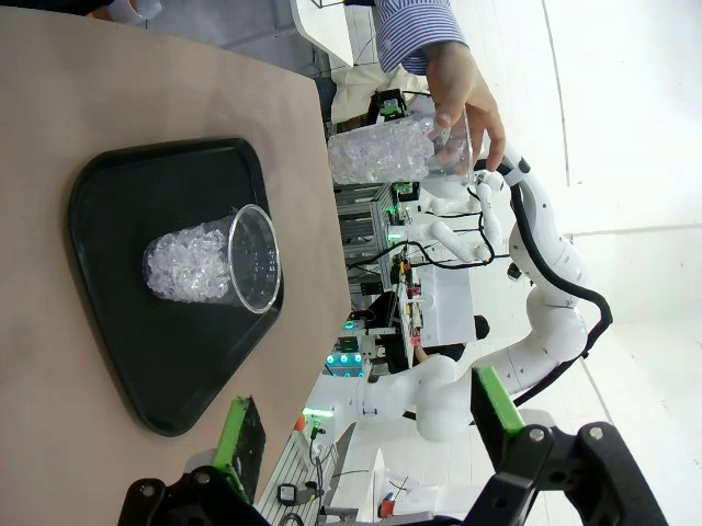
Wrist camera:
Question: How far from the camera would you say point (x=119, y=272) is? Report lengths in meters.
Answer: 0.30 meters

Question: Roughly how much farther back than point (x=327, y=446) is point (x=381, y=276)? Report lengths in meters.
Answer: 1.63 meters

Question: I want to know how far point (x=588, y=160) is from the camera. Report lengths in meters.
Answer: 3.53 meters

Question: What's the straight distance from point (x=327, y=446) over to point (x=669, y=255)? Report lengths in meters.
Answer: 4.60 meters

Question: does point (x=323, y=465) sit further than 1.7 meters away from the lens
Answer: No

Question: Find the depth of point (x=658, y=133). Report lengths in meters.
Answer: 3.18 meters

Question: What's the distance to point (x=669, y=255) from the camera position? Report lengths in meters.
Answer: 3.62 meters

